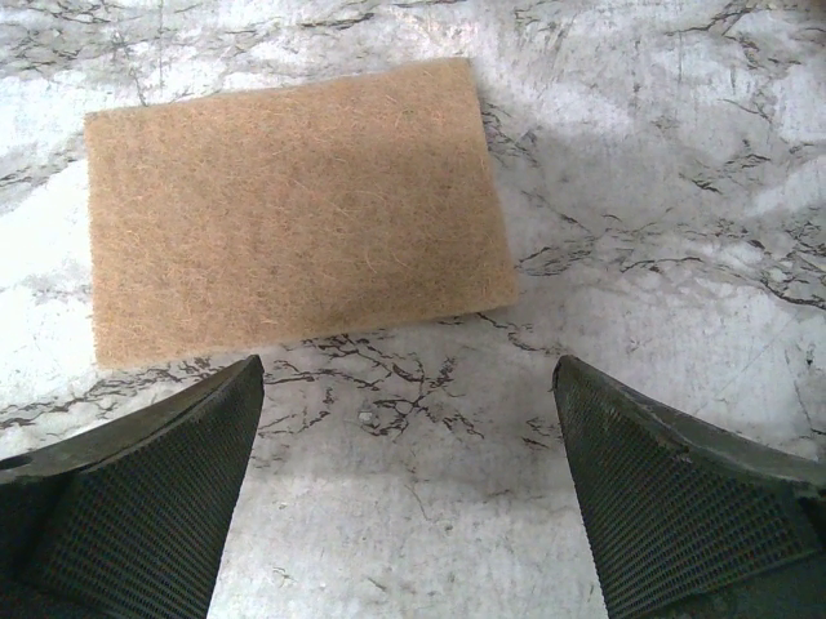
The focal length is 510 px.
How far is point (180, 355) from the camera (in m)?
0.18
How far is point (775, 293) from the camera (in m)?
0.18
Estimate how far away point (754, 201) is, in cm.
19.0
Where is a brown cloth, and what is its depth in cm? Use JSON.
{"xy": [262, 218], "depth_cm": 19.1}
